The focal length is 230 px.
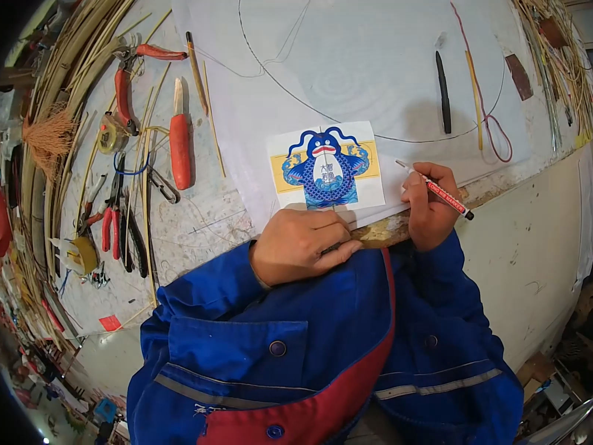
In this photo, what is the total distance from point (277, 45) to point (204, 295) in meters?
0.368

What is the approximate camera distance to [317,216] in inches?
10.85

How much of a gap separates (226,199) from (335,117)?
19.2 cm

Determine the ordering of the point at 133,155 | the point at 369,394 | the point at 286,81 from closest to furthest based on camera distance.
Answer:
the point at 369,394, the point at 286,81, the point at 133,155

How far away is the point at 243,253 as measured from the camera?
0.979 ft

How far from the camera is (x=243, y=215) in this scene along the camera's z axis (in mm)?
328

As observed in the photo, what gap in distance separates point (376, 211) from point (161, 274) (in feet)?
1.266

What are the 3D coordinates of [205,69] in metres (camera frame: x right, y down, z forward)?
(-0.143, -0.226, 0.268)

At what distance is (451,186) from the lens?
0.746 ft

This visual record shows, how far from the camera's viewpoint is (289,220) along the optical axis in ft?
0.888

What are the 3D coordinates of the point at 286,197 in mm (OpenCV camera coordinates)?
(-14, -35, 318)

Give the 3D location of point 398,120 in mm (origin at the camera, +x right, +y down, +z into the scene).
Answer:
(143, -146, 282)

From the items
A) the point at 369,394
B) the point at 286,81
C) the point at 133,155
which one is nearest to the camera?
the point at 369,394

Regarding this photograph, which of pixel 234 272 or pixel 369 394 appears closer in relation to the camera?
pixel 369 394

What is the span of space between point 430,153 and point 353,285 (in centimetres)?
23.0

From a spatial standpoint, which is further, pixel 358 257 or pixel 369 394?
pixel 358 257

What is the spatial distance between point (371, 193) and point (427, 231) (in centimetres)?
9.7

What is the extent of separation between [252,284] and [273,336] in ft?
0.330

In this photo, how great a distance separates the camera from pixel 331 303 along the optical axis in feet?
0.735

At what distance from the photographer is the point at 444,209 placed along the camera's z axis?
0.244 meters

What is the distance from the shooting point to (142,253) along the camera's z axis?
13.83 inches

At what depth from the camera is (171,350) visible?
0.583ft
